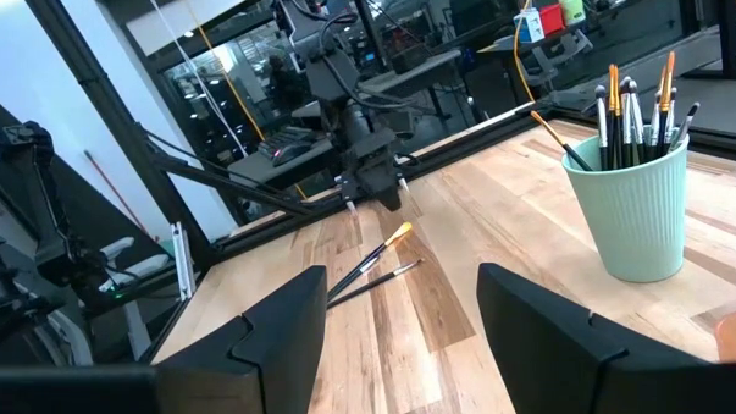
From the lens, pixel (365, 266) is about 524 mm away.
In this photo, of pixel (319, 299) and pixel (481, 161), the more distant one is pixel (481, 161).
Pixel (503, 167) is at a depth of 636 mm.
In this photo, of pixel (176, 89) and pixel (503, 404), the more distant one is pixel (176, 89).
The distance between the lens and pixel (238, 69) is 3481 mm.
